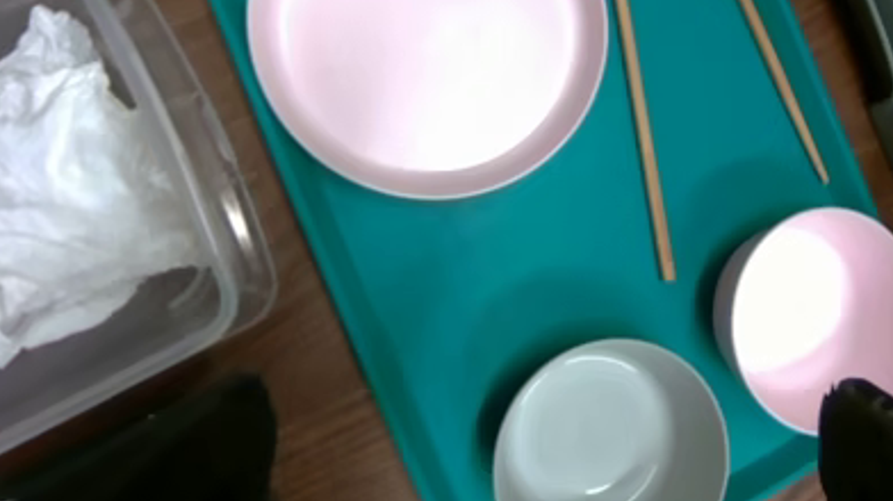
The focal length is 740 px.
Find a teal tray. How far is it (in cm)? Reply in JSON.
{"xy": [511, 276], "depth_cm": 40.4}
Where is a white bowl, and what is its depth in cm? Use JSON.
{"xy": [611, 461], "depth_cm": 40.1}
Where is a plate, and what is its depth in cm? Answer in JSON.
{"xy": [429, 21], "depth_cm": 40.4}
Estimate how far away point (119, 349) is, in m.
0.353
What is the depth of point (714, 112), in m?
0.441
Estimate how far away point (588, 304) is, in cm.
41.2
